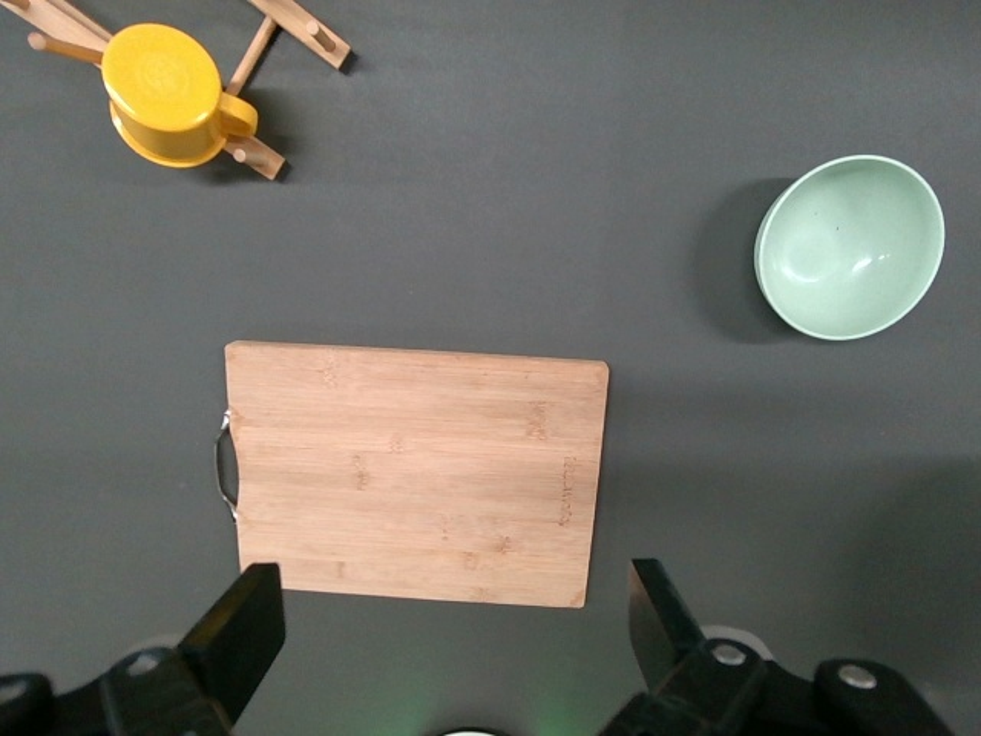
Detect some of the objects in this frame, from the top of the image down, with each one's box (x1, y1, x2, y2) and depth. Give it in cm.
- yellow mug: [101, 23, 258, 167]; 37.6 cm
- light green bowl: [756, 155, 944, 340]; 47.7 cm
- wooden cutting board: [225, 342, 609, 607]; 53.4 cm

